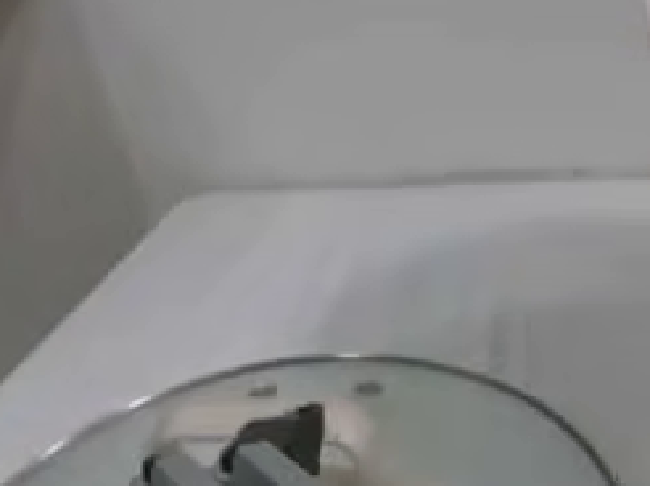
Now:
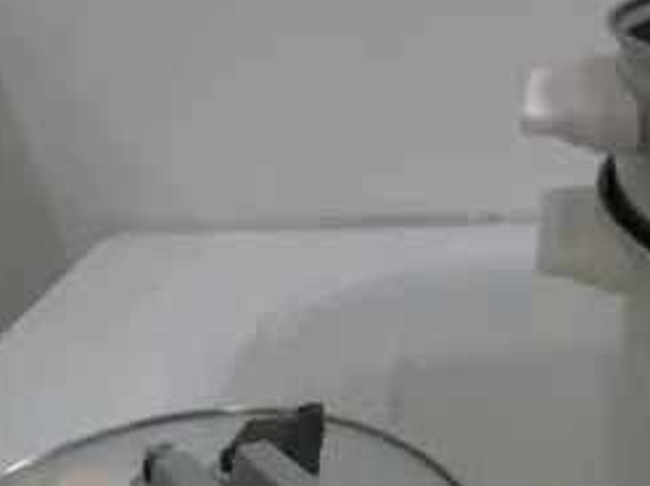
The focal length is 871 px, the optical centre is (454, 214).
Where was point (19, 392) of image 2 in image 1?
[119, 340]
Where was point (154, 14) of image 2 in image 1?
out of view
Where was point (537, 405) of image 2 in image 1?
[642, 350]
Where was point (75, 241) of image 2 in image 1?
[157, 200]
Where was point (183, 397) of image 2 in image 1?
[280, 344]
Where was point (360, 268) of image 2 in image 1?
[446, 220]
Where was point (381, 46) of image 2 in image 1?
out of view
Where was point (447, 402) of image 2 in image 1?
[549, 348]
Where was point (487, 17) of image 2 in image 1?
out of view
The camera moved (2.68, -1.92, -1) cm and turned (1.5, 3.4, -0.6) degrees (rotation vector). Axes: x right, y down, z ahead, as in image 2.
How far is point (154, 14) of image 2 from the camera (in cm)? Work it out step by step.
Same point in image 1: out of view, so can't triangulate
Depth by eye ≈ 67.5 cm
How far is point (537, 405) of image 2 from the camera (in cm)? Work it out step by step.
Same point in image 1: (642, 350)
Lens distortion: small
With the camera's turn undone = (642, 350) rotated by (-1.5, -3.4, 0.6) degrees = (588, 374)
Shift in x = 588 − 537 = 51 px
Pixels from centre = 588 − 454 = 134 px
Depth = (focal length × move right − pixels from centre × move ahead) ÷ shift = (871 × 2.68 − 134 × (-1)) ÷ 51 = (2334.28 − (-134)) ÷ 51 = 2468.28 ÷ 51 = 48.4 cm
